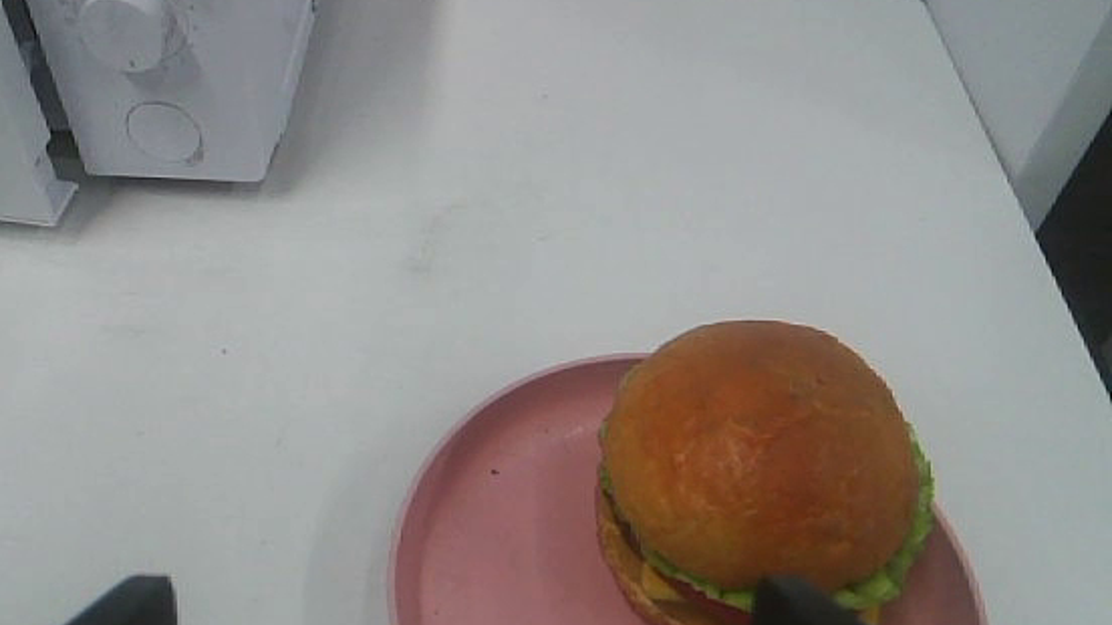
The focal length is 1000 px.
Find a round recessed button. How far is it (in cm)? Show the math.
Location: (166, 134)
Edge pixels: (127, 133), (200, 133)
Size in pixels = 200 - 127 = 73 px
Physical size: about 3.6 cm
Depth = focal length * physical size / size in pixels = 1000 * 3.6 / 73 = 49.3 cm
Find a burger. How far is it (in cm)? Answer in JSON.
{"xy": [760, 456], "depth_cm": 29.5}
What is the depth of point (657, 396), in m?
0.321
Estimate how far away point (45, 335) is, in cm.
46.7
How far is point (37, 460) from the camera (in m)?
0.421
